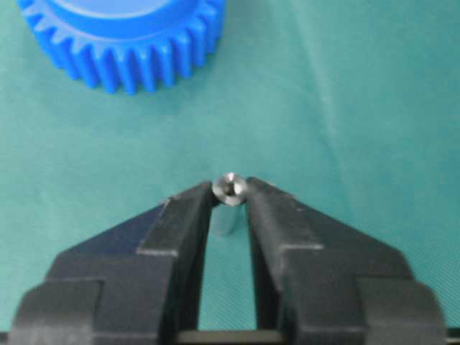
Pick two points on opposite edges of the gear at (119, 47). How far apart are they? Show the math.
Actual size ≈ 7.4 cm
Opposite edges: (42, 47), (215, 47)
Size in pixels = 215 − 42 = 173 px
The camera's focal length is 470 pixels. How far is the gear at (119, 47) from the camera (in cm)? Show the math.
Depth = focal length × actual size ÷ size in pixels = 470 × 7.4 ÷ 173 = 20.1 cm
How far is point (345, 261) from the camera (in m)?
0.089
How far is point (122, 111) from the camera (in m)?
0.206
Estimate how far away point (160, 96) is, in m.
0.210
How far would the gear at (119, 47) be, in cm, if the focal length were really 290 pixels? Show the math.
Depth = focal length × actual size ÷ size in pixels = 290 × 7.4 ÷ 173 = 12.4 cm
